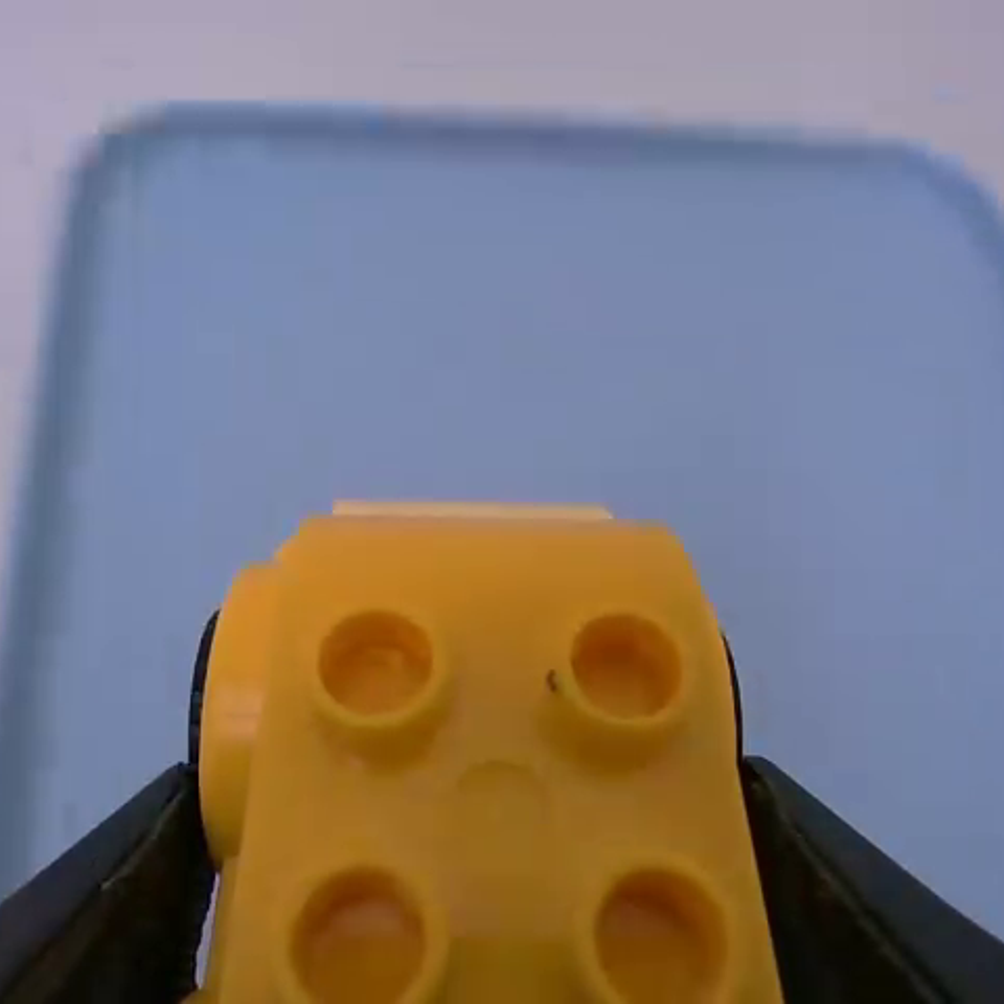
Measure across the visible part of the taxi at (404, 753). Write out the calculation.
Physical span ~ 4.9 cm
Opposite edges: (199, 753), (739, 753)
Span in the image = 739 - 199 = 540 px
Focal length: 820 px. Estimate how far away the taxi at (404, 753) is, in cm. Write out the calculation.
Distance from the camera = focal length * physical span / span in the image = 820 * 4.9 / 540 = 7.4 cm
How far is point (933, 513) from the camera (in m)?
0.21
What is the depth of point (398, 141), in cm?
23.9
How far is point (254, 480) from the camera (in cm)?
18.9
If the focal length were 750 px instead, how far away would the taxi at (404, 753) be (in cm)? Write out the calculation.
Distance from the camera = focal length * physical span / span in the image = 750 * 4.9 / 540 = 6.8 cm
